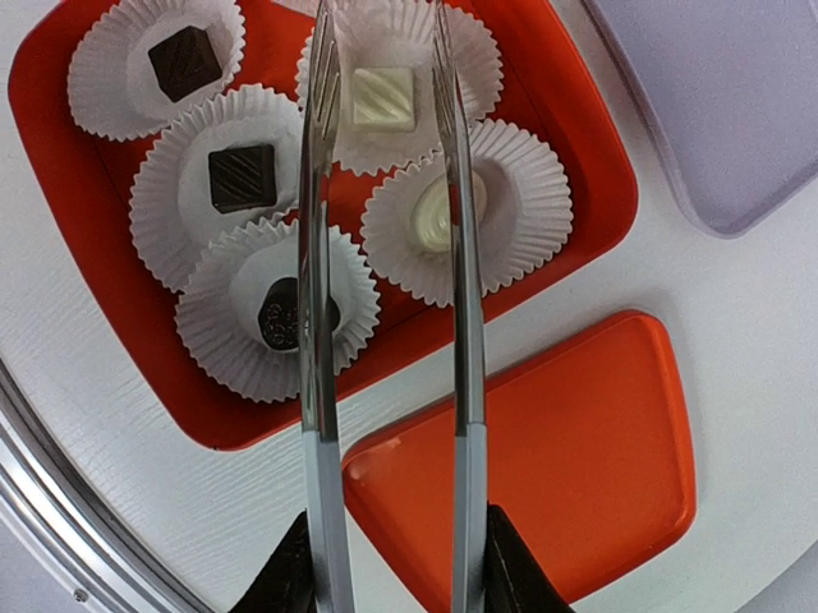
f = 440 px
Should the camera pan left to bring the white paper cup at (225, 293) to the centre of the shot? yes
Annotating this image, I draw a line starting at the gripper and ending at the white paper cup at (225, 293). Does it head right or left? left
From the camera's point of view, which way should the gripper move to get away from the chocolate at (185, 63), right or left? right
